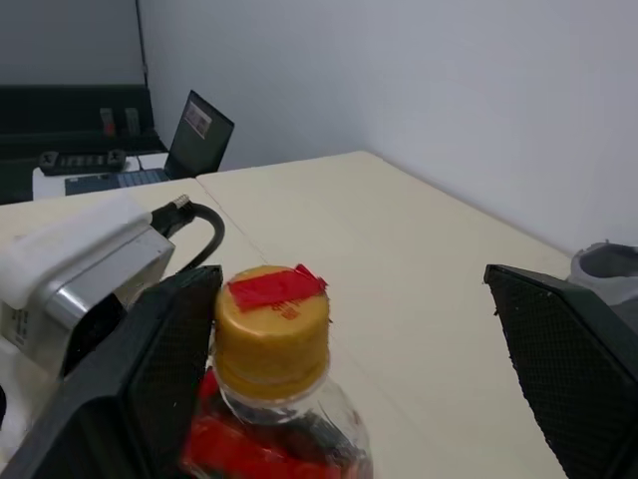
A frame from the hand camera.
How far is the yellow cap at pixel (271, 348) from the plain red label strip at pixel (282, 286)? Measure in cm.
1.7 centimeters
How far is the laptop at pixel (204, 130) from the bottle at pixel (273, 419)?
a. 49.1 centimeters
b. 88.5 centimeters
b
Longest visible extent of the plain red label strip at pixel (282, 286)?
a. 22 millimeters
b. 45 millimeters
a
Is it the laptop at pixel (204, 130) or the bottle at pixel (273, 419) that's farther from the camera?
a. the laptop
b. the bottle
a
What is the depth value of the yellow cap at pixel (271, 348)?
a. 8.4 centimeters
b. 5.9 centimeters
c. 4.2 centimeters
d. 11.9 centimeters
a
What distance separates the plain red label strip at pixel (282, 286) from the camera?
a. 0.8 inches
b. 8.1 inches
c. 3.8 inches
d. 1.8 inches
c
